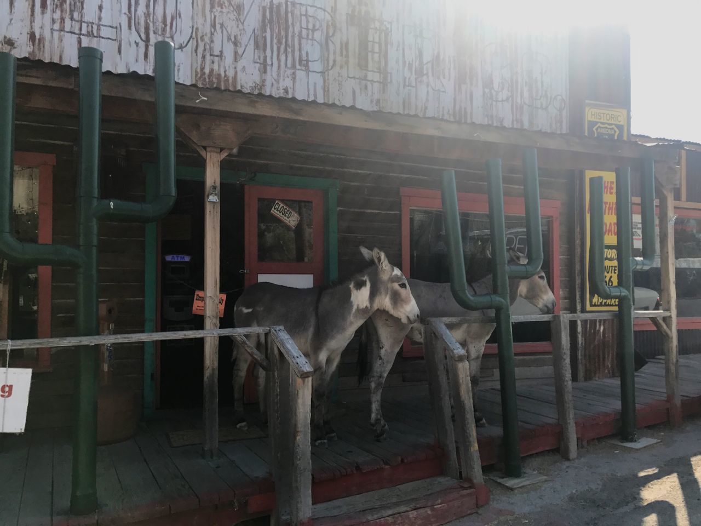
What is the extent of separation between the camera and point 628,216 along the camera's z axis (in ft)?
18.6

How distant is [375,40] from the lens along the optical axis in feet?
18.9

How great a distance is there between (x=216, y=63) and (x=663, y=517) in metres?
5.47

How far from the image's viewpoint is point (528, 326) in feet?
25.6

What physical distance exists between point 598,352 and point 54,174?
25.5 ft

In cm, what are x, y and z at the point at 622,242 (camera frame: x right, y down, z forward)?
(296, -22, 563)

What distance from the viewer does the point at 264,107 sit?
4.20 m

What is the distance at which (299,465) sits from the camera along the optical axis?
3.33 m

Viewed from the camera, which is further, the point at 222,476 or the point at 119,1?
the point at 119,1

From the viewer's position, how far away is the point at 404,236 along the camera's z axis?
6.98 meters

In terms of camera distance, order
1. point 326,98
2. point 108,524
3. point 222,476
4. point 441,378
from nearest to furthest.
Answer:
point 108,524 < point 222,476 < point 441,378 < point 326,98

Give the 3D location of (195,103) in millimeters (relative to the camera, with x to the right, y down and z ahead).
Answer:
(-1180, -1210, 3932)

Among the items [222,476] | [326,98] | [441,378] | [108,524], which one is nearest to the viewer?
[108,524]

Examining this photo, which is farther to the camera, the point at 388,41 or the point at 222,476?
the point at 388,41

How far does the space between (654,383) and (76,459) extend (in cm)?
741

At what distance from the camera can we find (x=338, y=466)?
4051 mm

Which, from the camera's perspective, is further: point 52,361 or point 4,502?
point 52,361

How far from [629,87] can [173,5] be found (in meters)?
7.38

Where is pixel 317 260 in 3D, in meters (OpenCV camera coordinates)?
(-0.42, -0.03, 6.49)

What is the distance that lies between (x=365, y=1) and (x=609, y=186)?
16.3 ft

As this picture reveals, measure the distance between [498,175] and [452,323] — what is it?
4.90ft

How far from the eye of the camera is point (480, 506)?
4.16 m

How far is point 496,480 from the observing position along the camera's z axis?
15.3 ft
